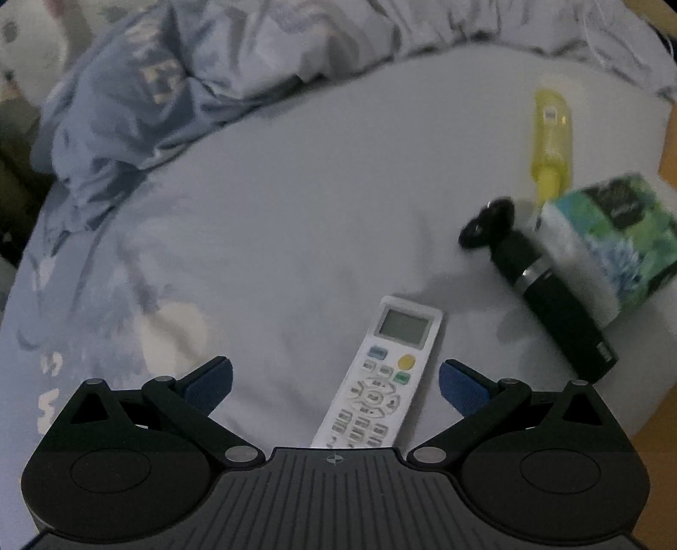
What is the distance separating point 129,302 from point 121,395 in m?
0.280

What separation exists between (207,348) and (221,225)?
5.43 inches

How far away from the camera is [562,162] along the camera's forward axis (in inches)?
9.38

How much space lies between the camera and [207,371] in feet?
0.365

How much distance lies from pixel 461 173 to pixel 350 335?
0.195m

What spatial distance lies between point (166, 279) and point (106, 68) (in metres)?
0.430

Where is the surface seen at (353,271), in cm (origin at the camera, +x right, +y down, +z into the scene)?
(1.2, -0.3, 26.0)

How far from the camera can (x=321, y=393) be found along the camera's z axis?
213 millimetres

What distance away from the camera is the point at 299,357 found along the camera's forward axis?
231 mm

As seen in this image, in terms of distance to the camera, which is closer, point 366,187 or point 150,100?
point 366,187

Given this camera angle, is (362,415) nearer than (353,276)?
Yes

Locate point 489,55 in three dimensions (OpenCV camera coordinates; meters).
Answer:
(0.276, -0.405, 0.438)

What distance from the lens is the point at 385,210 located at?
28.6 centimetres

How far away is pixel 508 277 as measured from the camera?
0.215 m

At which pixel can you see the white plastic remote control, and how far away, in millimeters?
[380, 378], 208 millimeters

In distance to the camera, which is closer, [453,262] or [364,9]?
[453,262]

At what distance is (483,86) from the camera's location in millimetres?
378

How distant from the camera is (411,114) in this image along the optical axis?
1.190 ft
